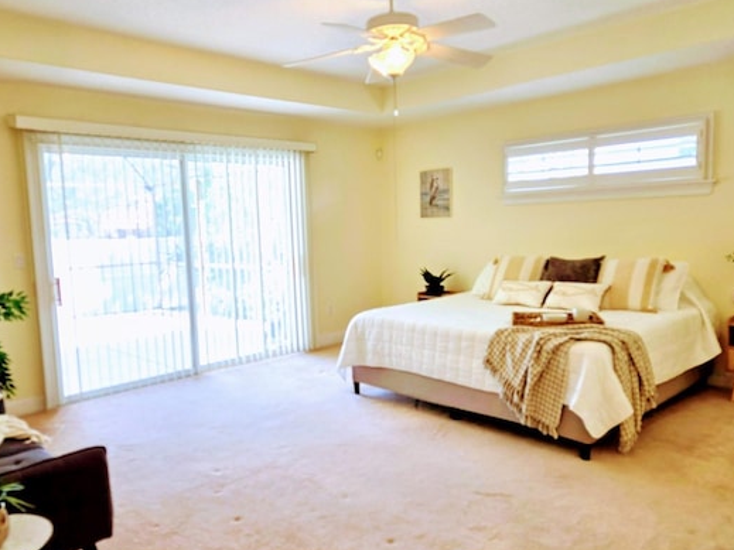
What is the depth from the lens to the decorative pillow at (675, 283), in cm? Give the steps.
Edges: (679, 261), (664, 311)
Real span across the line of sight: about 38.0 cm
Apparent span = sqrt((679 - 664)^2 + (311 - 261)^2) = 52 px
Focal length: about 570 px
Distance from the camera = focal length * real span / apparent span = 570 * 38.0 / 52 = 416.5 cm
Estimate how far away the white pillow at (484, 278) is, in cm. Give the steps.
Edges: (494, 258), (479, 297)
Real span across the line of sight: about 38.8 cm
Apparent span = sqrt((494 - 479)^2 + (297 - 258)^2) = 42 px
Distance from the camera = focal length * real span / apparent span = 570 * 38.8 / 42 = 526.6 cm
